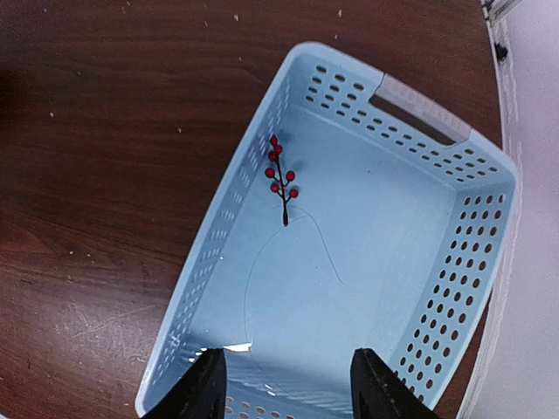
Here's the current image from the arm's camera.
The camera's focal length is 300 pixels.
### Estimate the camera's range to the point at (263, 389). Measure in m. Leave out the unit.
0.242

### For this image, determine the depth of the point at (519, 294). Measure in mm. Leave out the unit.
280

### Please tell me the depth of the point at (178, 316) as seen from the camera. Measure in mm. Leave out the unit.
176

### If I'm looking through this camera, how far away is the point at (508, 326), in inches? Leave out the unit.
11.1

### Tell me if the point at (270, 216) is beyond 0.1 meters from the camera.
Yes.

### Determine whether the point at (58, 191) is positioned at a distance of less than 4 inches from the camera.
No.

